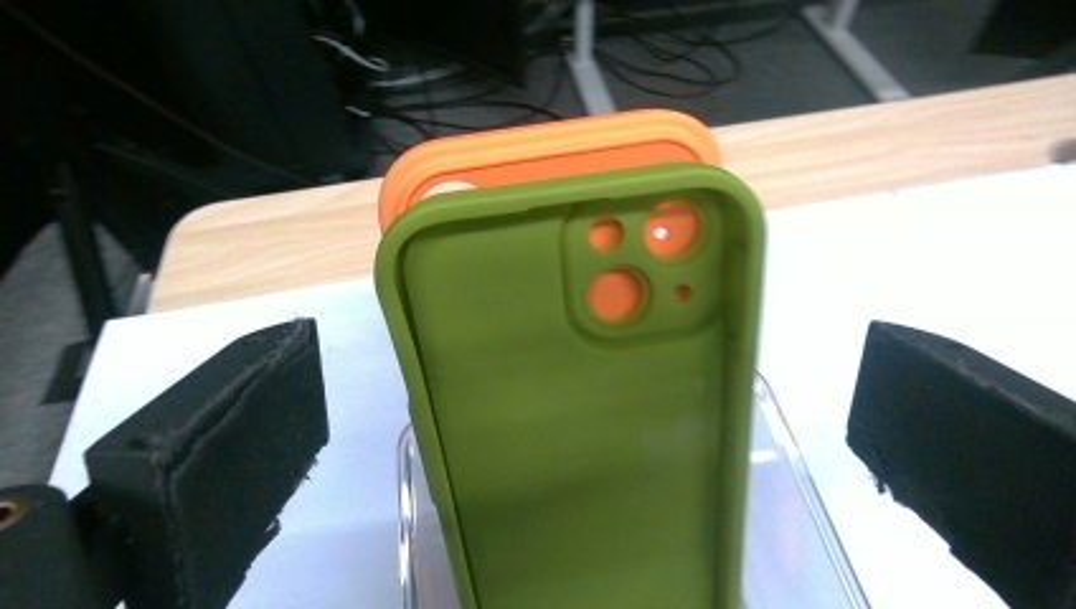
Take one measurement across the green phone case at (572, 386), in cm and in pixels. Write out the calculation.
Actual size ≈ 7.6 cm
Opposite edges: (407, 386), (749, 386)
Apparent size = 749 - 407 = 342 px
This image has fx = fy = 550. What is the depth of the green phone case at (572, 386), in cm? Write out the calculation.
Depth = focal length × actual size / apparent size = 550 × 7.6 / 342 = 12.2 cm
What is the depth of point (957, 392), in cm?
7.0
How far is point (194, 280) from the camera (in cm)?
29.6
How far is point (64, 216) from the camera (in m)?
0.90
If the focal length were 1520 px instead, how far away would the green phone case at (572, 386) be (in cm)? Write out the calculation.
Depth = focal length × actual size / apparent size = 1520 × 7.6 / 342 = 33.8 cm
